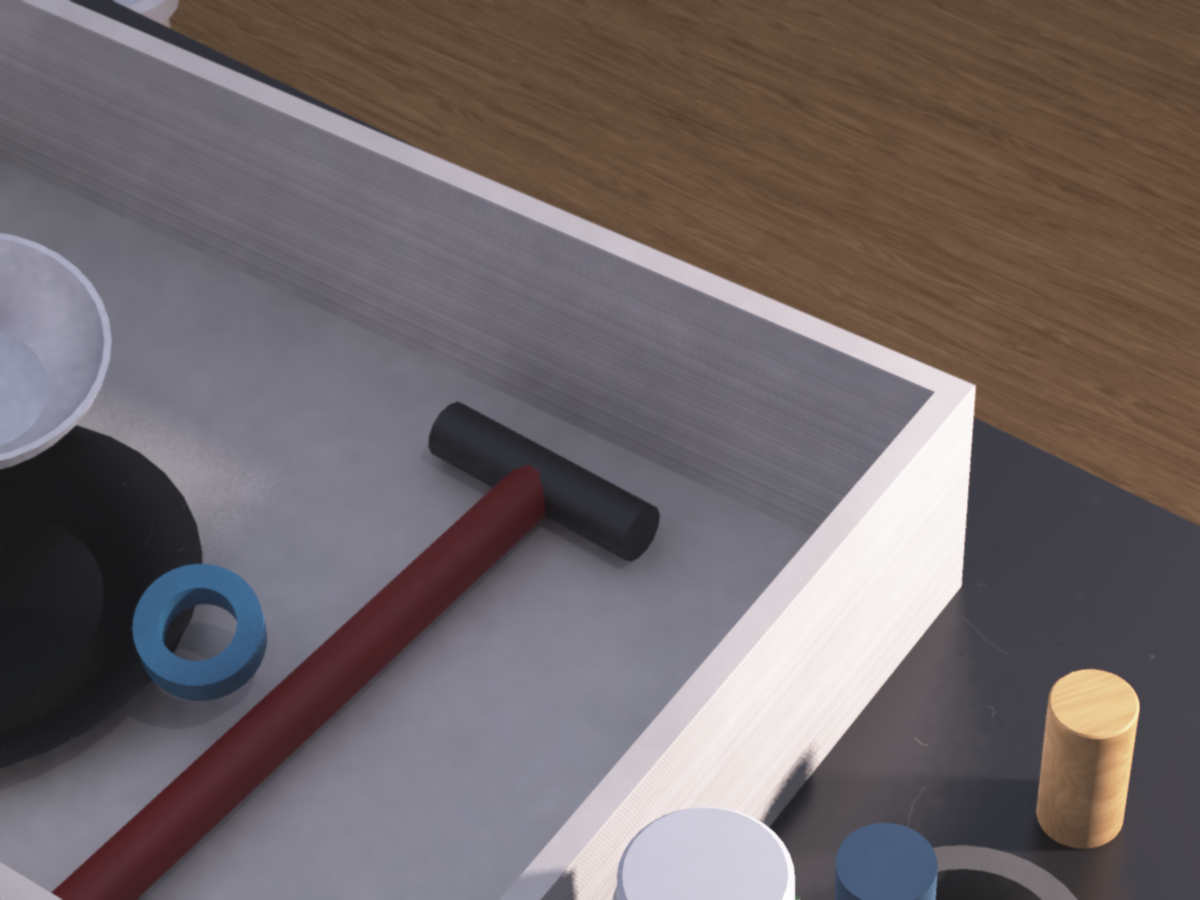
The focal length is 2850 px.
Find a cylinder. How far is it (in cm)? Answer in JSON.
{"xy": [1086, 758], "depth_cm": 108.3}
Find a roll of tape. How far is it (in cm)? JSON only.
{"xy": [186, 595], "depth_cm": 117.8}
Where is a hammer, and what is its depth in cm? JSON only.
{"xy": [371, 638], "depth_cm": 118.2}
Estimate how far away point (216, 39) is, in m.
3.05
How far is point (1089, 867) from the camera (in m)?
1.12
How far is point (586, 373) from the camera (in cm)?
126.8
